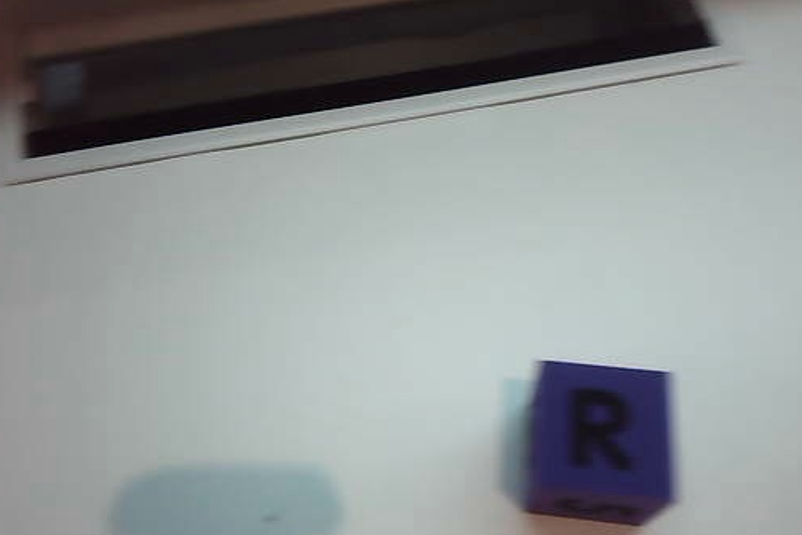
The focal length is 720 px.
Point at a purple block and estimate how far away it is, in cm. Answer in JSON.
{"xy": [601, 427], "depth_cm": 26.5}
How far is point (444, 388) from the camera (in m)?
0.32
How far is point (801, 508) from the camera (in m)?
0.30
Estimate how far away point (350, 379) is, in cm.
32.6
